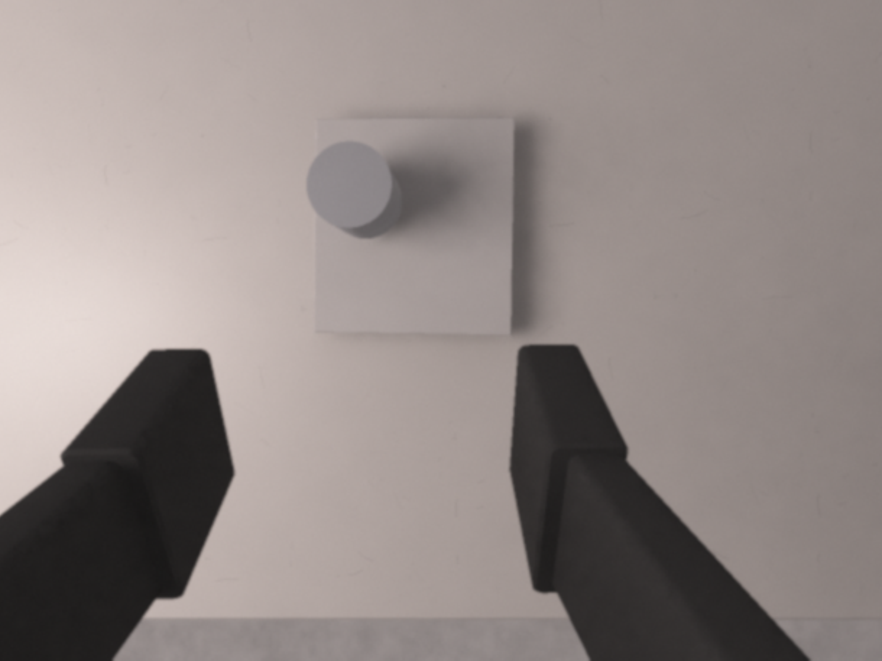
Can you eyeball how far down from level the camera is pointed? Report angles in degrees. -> 86
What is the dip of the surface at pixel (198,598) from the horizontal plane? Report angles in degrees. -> 0
